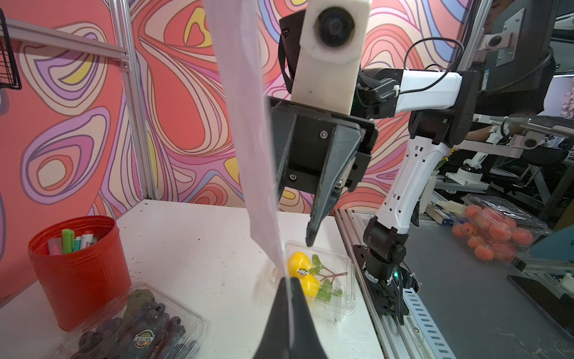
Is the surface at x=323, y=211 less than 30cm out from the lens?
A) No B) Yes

B

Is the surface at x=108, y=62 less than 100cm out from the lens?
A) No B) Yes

B

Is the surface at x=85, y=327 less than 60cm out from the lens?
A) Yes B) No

A

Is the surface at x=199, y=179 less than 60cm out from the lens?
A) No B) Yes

A

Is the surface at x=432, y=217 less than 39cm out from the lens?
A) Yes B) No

B

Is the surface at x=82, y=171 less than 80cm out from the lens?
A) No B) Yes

B

